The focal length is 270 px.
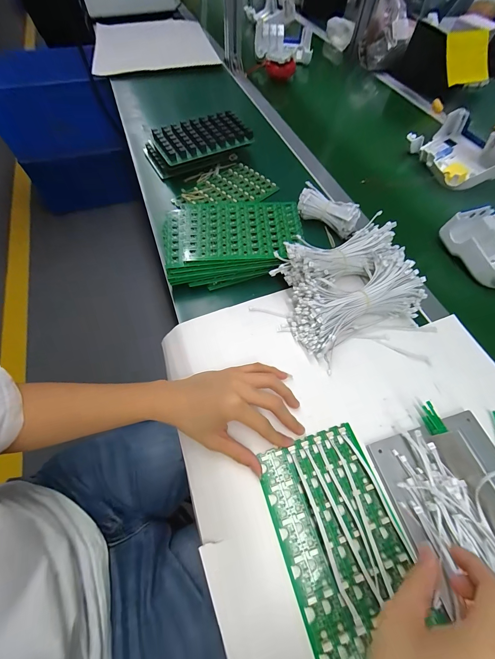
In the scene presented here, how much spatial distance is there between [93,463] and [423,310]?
1.849ft

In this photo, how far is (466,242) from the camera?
430 mm

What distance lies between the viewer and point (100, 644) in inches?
12.22

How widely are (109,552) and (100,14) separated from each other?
1628 mm

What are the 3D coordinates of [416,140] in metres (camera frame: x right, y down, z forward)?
(0.366, -0.408, 0.589)

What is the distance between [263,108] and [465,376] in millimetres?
759

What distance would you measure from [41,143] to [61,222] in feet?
1.48

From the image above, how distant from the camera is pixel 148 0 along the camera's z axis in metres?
1.06

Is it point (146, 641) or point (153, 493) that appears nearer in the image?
point (146, 641)

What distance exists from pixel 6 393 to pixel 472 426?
54.0 cm

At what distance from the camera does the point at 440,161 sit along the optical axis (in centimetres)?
55.8

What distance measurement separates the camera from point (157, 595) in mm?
367

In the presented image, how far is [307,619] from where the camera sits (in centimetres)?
24.6

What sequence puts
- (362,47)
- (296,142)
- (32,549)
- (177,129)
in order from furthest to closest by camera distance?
(362,47)
(296,142)
(177,129)
(32,549)

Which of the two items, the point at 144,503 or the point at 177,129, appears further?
the point at 177,129

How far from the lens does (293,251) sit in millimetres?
365

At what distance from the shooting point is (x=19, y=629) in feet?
0.75

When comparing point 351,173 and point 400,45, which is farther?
point 351,173

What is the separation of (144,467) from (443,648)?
0.41 meters

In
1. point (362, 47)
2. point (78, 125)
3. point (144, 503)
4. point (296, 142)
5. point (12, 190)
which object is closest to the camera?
point (144, 503)

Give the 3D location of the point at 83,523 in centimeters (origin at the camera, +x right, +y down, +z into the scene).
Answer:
(-21.8, 25.7, 36.1)

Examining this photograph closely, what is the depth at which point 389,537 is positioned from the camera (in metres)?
0.28

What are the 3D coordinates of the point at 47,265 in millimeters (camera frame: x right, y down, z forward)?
(-1476, -469, 2010)
